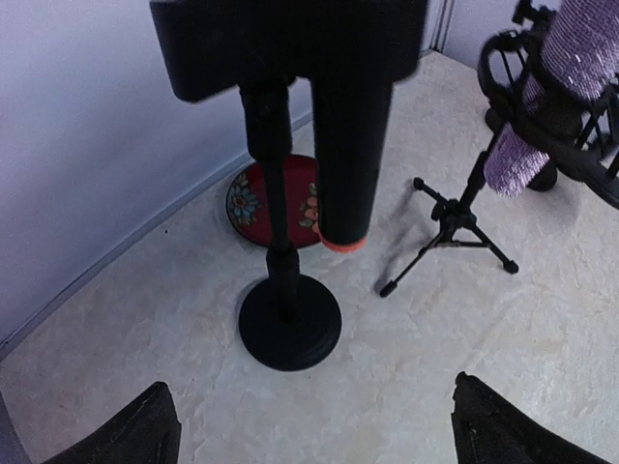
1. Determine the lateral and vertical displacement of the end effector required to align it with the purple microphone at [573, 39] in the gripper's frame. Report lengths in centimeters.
Right by 12.0 centimeters; up by 12.0 centimeters.
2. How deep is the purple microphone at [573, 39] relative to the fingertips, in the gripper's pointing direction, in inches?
2.8 inches.
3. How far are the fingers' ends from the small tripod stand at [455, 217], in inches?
12.3 inches.
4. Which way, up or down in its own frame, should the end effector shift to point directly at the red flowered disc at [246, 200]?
Down.
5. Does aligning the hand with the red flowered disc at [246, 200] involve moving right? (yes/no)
No.
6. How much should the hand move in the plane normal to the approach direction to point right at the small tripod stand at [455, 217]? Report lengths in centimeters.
Right by 16.0 centimeters; down by 5.4 centimeters.
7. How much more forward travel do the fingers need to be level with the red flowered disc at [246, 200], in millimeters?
358 millimeters.
